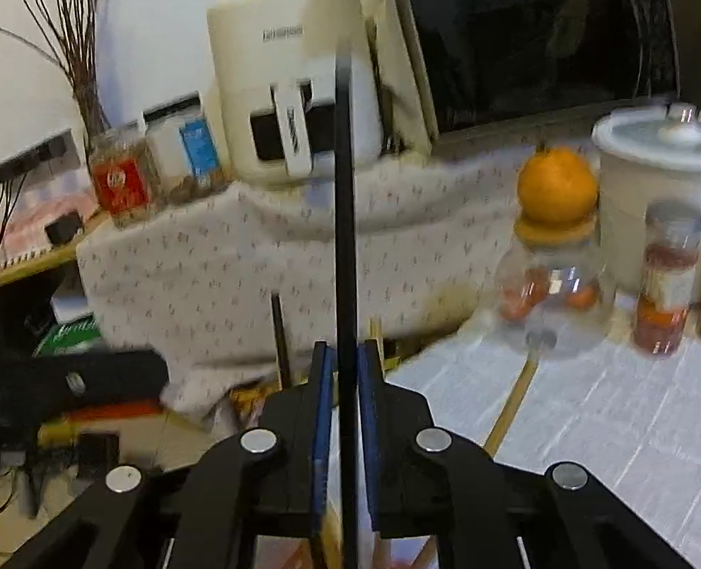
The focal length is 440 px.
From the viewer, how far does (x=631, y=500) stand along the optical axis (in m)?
0.25

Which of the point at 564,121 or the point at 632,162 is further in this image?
the point at 564,121

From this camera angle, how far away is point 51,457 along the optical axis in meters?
0.72

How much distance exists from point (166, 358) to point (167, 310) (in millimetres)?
88

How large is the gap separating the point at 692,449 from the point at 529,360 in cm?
19.4

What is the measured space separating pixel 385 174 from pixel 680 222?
39.8 cm

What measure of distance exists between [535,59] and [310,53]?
0.30m

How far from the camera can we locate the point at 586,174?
1.145ft

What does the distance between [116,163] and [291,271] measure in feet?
1.03

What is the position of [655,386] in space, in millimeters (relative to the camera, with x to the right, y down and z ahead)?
(285, 102, 328)

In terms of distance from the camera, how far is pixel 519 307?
45.9 centimetres

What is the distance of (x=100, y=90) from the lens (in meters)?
0.72

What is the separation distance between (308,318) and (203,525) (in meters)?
0.60

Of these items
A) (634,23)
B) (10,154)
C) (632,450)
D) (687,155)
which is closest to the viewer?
(632,450)

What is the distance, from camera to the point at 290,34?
49.7cm

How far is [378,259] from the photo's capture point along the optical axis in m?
0.65

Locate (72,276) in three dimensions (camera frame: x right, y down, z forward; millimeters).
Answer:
(-571, -6, 767)

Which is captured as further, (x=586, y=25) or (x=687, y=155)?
(x=586, y=25)

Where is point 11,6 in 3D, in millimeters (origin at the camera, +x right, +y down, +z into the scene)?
(-746, -588, 581)

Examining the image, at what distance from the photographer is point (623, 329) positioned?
0.41m

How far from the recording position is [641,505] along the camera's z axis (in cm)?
24.3

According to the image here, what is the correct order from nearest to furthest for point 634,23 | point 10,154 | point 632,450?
point 632,450 < point 634,23 < point 10,154

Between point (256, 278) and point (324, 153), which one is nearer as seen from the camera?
point (324, 153)
